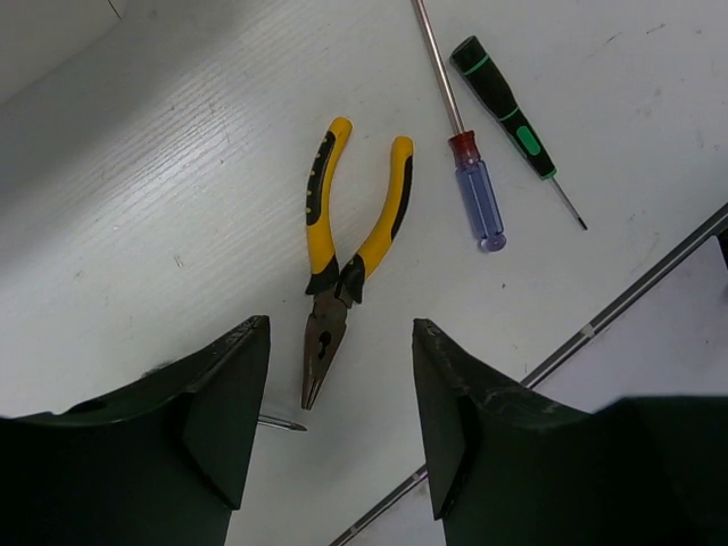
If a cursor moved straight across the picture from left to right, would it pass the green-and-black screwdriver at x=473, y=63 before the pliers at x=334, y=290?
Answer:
no
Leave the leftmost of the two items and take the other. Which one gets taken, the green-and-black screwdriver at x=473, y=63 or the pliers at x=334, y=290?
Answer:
the green-and-black screwdriver
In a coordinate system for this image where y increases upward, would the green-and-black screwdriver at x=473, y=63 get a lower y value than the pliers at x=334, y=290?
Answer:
no
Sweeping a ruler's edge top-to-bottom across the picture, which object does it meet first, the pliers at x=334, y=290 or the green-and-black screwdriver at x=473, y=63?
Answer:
the green-and-black screwdriver
